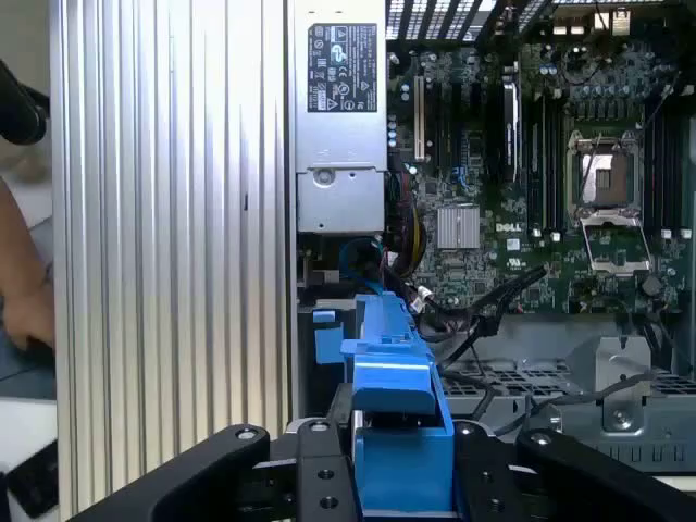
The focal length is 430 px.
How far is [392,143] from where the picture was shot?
1.457ft

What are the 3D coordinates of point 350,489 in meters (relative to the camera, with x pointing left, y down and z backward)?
(0.000, 0.045, -0.086)

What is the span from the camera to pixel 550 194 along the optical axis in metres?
0.44

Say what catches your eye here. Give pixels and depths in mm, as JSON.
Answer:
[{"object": "blue carrier", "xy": [397, 436], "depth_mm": 105}]

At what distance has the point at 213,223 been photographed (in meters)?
0.47

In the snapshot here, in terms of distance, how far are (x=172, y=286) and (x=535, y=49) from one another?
46.1cm

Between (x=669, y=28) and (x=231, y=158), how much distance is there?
0.47 m

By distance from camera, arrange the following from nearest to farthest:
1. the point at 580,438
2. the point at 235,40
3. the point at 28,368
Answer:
the point at 580,438 → the point at 235,40 → the point at 28,368

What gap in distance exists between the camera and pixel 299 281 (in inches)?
13.04

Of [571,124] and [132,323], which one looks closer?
[571,124]

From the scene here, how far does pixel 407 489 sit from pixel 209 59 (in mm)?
496

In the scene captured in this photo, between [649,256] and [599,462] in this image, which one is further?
[649,256]

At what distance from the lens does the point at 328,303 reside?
0.32 meters

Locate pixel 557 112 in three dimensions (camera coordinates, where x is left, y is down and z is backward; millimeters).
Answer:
(-215, -158, -439)

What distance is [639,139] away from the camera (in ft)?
1.46

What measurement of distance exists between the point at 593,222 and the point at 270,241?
342 mm

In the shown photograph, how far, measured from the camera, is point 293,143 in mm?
305

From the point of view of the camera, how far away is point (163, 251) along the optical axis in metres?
0.47
